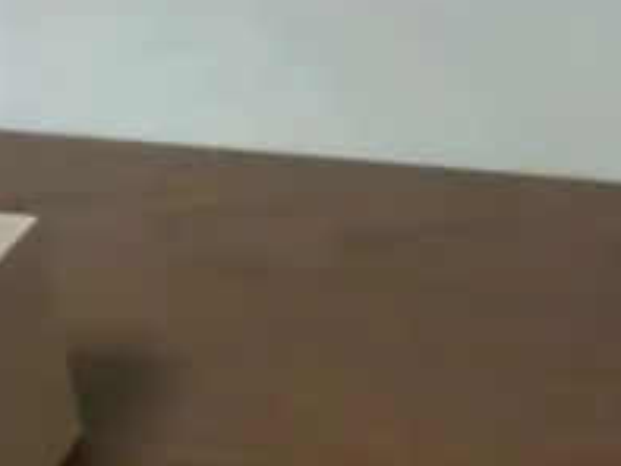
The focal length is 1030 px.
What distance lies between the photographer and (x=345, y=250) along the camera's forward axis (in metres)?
0.536

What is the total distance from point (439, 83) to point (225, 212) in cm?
14.4

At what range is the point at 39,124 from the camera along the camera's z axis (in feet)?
2.303

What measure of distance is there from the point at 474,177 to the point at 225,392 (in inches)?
9.56

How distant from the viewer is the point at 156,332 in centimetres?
47.7

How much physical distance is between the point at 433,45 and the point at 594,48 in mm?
92

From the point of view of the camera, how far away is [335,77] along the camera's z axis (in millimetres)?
622

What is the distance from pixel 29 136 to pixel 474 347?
365mm

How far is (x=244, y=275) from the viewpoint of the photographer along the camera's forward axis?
51.8 cm

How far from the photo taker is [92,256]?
547 mm

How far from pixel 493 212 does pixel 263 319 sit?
160 mm

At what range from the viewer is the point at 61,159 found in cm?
65.9

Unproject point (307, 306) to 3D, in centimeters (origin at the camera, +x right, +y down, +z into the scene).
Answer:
(0.1, 3.5, 48.9)

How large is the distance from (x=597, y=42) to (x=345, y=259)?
0.189 m

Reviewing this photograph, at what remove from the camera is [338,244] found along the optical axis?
1.783 ft

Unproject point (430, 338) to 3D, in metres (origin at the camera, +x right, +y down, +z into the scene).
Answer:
(0.054, 0.047, 0.456)

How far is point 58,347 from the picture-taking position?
1.283ft

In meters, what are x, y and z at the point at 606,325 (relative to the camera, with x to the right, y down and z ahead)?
(0.136, 0.042, 0.456)
